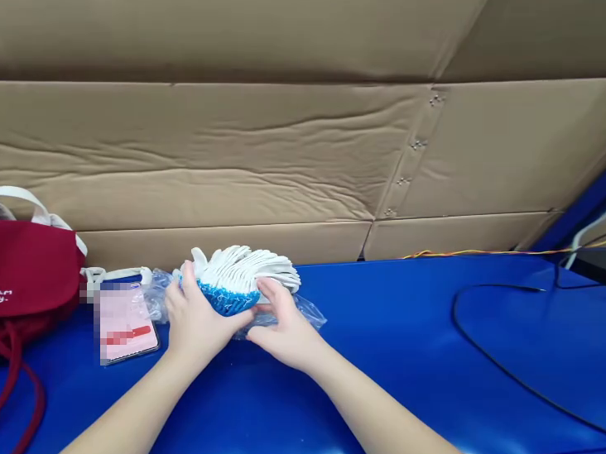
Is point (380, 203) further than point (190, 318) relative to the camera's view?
Yes

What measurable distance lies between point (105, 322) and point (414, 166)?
62.9cm

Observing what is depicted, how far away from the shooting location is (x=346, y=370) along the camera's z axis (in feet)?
0.825

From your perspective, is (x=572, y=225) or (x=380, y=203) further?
(x=572, y=225)

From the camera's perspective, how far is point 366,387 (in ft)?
0.792

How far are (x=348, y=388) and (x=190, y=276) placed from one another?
0.220m

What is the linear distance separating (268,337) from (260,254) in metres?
0.165

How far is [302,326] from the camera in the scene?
27.5cm

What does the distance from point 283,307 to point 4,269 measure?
38.1 centimetres

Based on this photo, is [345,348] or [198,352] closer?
[198,352]

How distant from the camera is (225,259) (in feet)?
1.236

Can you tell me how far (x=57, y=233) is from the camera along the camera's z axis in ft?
1.078

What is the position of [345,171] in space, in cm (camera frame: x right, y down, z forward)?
(6.2, -11.9, 48.2)

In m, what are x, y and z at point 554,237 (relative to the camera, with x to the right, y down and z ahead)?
(0.559, 0.042, 0.772)

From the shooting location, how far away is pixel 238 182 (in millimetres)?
439

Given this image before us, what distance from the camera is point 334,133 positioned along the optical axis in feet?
1.437

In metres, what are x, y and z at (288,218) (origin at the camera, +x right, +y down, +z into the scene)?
(-0.032, -0.021, 0.513)

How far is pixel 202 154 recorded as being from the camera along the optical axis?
0.399 meters

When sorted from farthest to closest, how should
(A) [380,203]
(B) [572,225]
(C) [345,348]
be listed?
(B) [572,225] > (A) [380,203] > (C) [345,348]

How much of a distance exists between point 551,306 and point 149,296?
25.97 inches

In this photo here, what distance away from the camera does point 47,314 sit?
0.894 ft

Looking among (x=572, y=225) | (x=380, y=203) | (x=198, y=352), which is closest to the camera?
(x=198, y=352)

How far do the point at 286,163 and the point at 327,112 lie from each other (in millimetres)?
102
